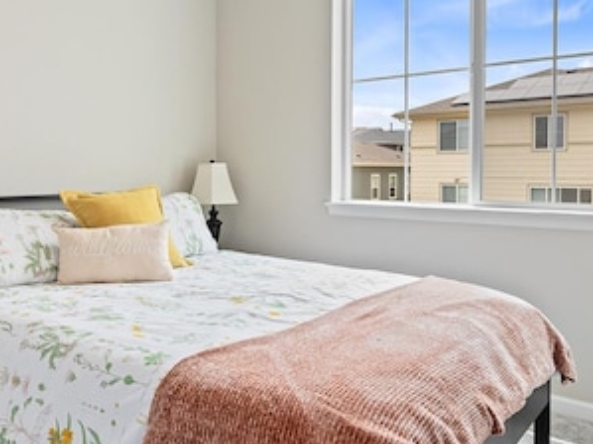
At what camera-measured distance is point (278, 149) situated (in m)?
3.68

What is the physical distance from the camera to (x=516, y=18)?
9.79 ft

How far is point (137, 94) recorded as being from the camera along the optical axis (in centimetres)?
340

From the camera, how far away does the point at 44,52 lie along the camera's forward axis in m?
2.86

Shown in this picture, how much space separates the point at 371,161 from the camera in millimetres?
3483

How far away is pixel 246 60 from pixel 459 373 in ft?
8.70

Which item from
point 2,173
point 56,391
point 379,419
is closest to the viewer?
point 379,419

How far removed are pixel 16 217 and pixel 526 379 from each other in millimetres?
1942

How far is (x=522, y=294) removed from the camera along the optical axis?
9.69 ft

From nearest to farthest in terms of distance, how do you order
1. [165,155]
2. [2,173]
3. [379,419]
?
[379,419] → [2,173] → [165,155]

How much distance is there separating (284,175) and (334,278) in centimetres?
127

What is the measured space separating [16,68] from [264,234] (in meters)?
1.74

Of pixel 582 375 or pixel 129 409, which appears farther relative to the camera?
pixel 582 375

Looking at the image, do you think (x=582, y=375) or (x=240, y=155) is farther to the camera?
(x=240, y=155)

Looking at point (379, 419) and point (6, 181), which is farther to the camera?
point (6, 181)

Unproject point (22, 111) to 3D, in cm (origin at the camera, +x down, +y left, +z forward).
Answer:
(-53, 132, 279)

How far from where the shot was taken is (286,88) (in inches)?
142

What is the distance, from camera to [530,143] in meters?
3.00

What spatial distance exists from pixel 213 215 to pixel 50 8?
1495 mm

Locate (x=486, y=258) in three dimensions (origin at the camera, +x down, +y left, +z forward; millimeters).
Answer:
(159, -864, 3033)

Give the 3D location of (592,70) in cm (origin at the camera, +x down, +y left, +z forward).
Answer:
(-67, -127, 284)

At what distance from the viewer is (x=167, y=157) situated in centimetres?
364

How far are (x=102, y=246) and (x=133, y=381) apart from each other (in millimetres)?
1065
